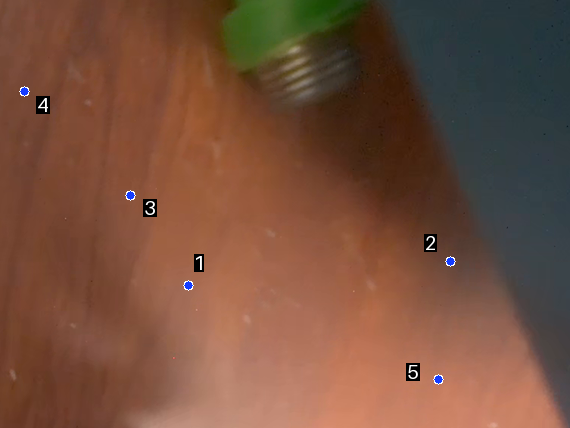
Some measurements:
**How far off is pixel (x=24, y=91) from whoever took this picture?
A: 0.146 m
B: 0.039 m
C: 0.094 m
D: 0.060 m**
C

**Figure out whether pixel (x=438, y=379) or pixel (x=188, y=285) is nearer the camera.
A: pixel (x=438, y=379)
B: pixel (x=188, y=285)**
B

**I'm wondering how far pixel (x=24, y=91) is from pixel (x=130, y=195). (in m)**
0.029 m.

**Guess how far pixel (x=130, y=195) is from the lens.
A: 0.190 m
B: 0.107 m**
B

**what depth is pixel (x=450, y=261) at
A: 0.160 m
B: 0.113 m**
A

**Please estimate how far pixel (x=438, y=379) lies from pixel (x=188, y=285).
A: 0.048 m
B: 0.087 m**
B

